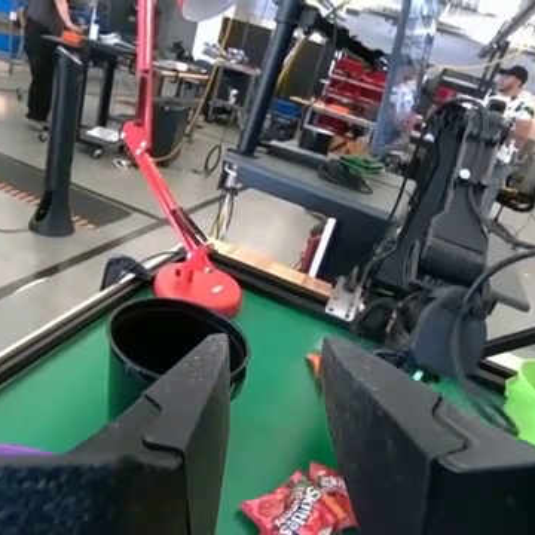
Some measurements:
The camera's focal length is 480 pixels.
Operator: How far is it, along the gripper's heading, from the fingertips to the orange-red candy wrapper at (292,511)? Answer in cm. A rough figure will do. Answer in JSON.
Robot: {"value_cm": 25}
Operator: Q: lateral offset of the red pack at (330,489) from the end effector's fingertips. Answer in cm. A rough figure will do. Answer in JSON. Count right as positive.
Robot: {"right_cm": 9}
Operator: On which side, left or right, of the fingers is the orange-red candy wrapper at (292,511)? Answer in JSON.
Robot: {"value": "right"}
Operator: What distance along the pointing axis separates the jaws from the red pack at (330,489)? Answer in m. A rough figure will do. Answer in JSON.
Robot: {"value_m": 0.28}
